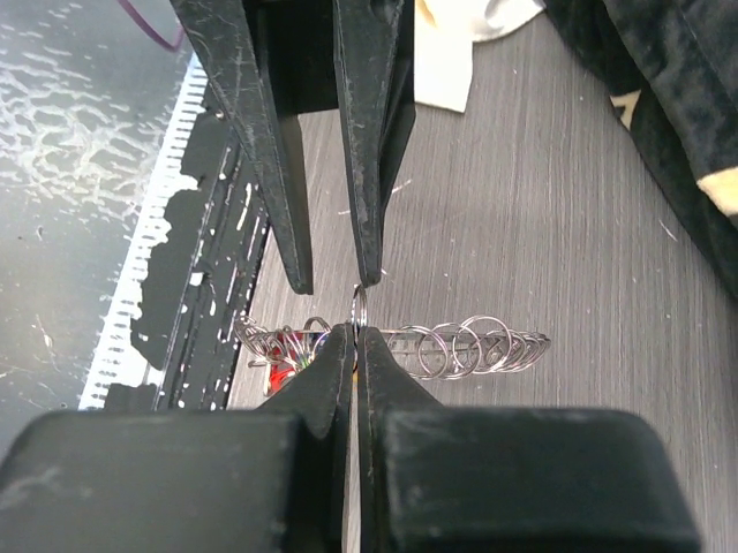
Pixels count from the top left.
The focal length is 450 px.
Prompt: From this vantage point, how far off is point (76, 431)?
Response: roughly 3.3 cm

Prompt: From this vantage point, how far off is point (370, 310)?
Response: roughly 41.4 cm

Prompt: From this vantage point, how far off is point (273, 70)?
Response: roughly 13.2 cm

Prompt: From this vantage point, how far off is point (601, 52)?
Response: roughly 42.9 cm

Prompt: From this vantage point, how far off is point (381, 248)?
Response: roughly 14.2 cm

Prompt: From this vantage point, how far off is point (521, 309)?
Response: roughly 41.0 cm

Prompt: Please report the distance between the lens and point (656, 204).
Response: roughly 43.2 cm

